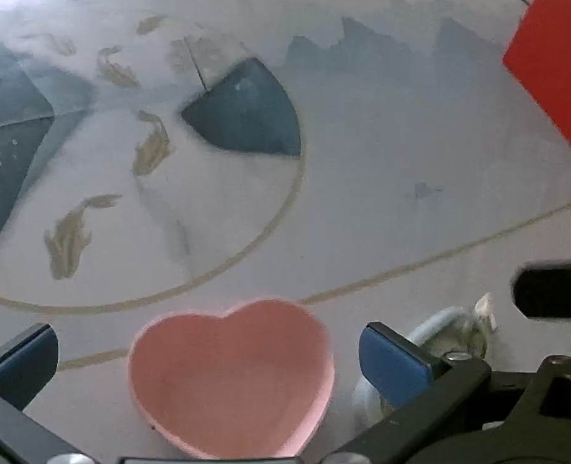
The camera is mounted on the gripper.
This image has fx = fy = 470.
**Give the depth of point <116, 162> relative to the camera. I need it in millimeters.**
220mm

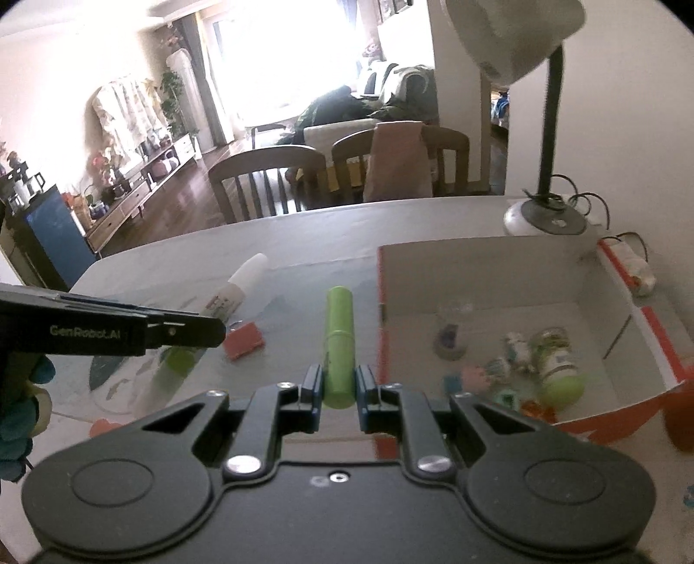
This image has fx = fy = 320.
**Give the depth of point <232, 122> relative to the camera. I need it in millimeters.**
3935mm

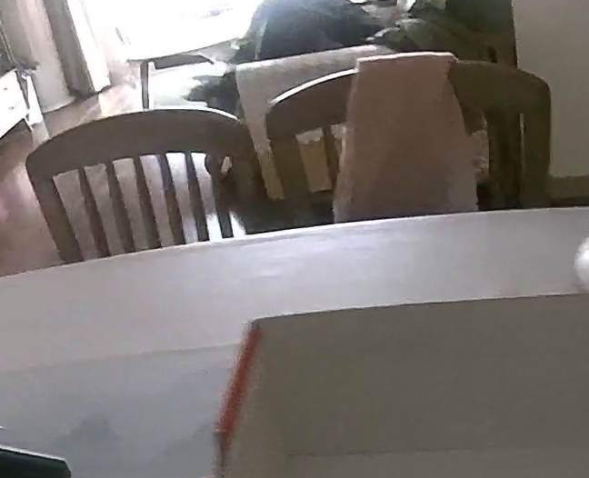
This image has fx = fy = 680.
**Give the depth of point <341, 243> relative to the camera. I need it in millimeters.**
614mm

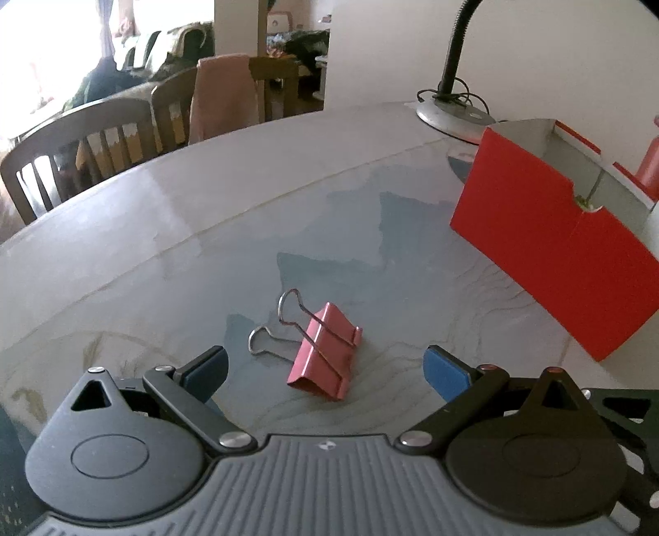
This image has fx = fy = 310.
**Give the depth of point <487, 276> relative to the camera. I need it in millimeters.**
236mm

